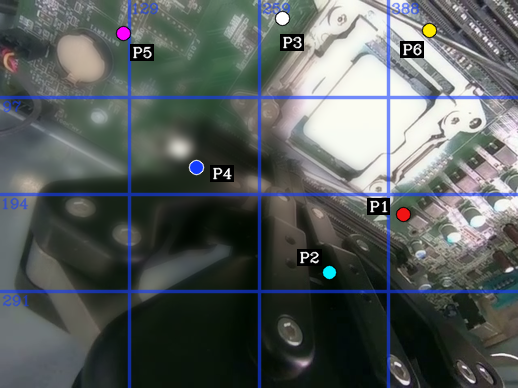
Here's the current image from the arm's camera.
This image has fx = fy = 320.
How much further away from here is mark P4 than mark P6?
The gap is 3.6 cm.
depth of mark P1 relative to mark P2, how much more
8.7 cm.
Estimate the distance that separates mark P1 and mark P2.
The distance is about 10.7 cm.
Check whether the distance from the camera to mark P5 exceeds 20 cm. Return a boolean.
False
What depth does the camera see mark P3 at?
Mark P3 sits about 12.8 cm away.
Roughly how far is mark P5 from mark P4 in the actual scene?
The distance is about 6.6 cm.
